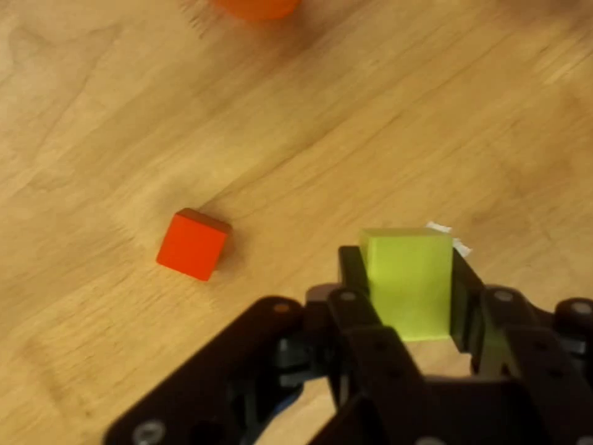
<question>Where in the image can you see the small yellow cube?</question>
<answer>(409, 284)</answer>
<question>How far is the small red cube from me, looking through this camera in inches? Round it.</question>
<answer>11 inches</answer>
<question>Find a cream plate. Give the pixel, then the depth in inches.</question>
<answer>Not in this picture</answer>
